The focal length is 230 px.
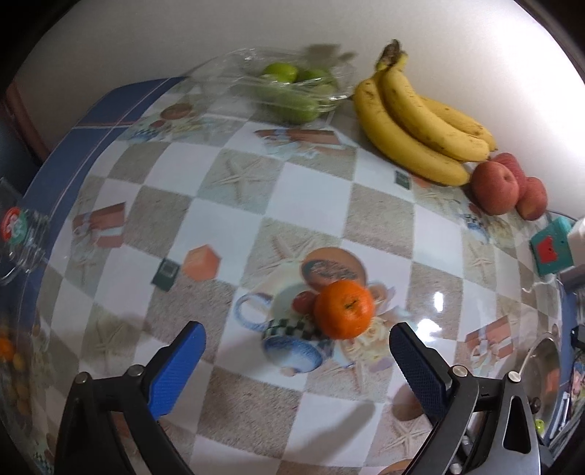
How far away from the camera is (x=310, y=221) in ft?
0.60

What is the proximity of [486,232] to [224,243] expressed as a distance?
11.66 inches

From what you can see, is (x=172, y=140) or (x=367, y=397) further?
(x=172, y=140)

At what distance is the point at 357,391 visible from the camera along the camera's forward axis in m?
0.14

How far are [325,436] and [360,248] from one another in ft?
0.50

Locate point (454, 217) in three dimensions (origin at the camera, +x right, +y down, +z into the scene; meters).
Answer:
(0.177, -0.045, 0.203)

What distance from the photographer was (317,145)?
0.710 ft

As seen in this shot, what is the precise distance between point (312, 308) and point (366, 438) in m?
0.12

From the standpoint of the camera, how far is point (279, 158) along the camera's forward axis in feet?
0.66

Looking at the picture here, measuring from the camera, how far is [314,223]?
0.18 m

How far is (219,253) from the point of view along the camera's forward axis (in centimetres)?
16.8

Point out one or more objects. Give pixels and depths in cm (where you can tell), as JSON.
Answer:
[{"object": "tangerine", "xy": [344, 308], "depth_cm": 13.0}, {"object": "clear bag", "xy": [292, 87]}, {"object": "table", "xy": [299, 190], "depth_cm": 19.2}]

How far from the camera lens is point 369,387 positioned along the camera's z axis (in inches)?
5.63

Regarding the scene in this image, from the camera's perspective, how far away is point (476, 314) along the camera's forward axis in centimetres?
16.8

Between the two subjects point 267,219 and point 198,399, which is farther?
point 267,219

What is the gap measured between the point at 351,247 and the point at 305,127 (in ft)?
0.51

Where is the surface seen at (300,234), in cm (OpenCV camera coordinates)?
(0.4, -1.8, 17.9)

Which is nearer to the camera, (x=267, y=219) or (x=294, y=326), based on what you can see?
(x=294, y=326)
